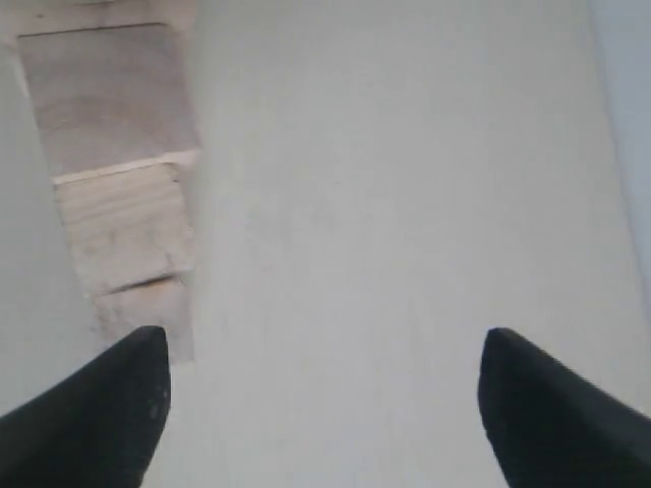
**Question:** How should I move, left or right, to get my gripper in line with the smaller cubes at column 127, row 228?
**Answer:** I'm going with left.

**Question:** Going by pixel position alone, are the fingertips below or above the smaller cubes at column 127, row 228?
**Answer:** The fingertips appear below the smaller cubes at column 127, row 228 in the photo.

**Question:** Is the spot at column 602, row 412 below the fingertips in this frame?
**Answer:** Yes.

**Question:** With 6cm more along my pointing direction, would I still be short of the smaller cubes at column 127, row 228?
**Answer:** yes

